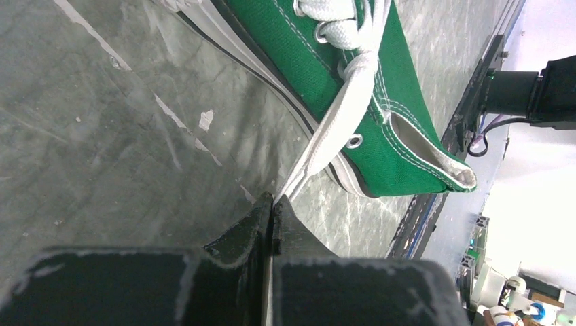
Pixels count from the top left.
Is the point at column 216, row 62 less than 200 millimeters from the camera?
yep
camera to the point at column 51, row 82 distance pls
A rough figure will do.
83 millimeters
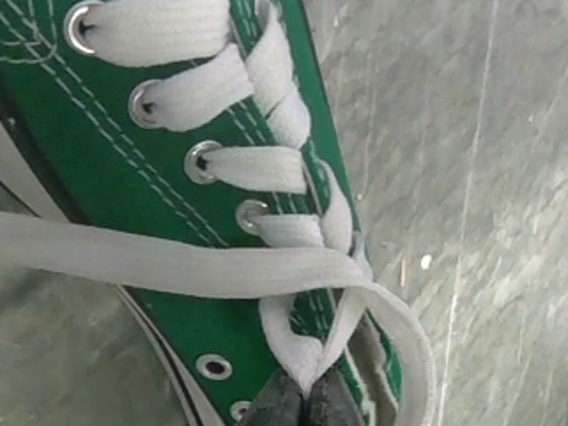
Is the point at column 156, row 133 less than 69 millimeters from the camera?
nope
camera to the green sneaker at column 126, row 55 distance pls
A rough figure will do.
137 millimeters
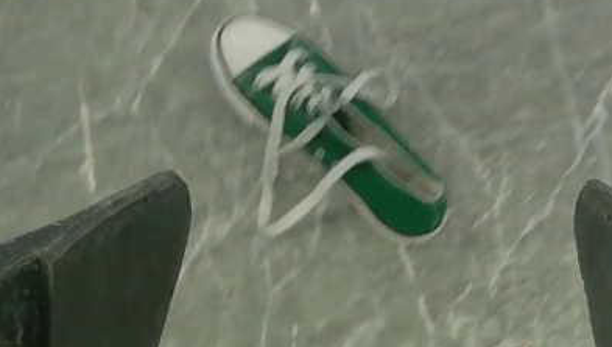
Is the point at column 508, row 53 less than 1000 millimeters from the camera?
yep
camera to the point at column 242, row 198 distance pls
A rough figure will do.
577 millimeters
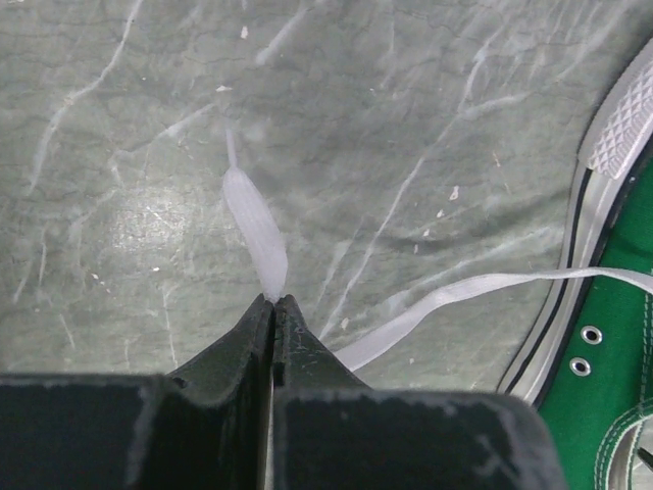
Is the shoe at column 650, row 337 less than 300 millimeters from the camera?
yep
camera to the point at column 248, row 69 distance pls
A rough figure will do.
160 millimeters
